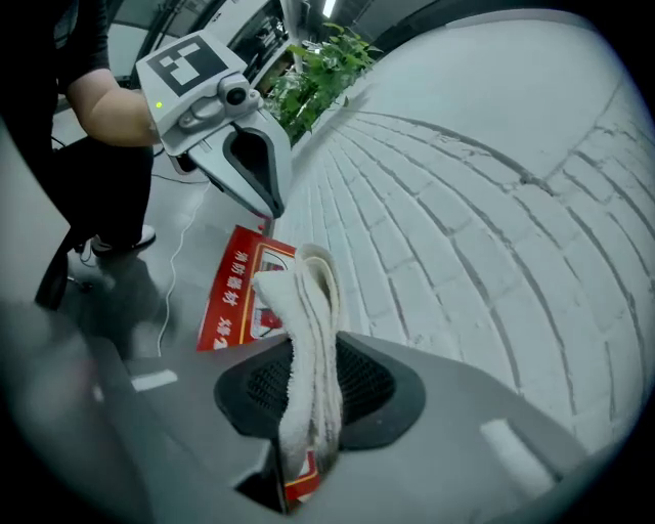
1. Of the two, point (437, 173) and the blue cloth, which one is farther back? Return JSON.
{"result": null}
